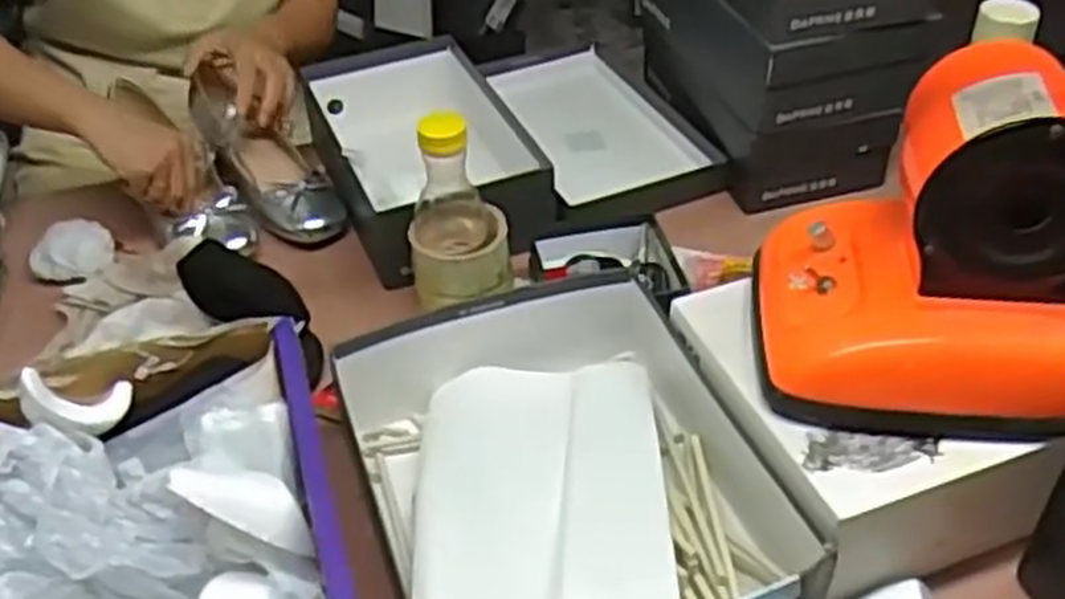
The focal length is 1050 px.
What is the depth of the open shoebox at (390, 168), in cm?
108.0
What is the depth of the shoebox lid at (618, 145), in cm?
114.6
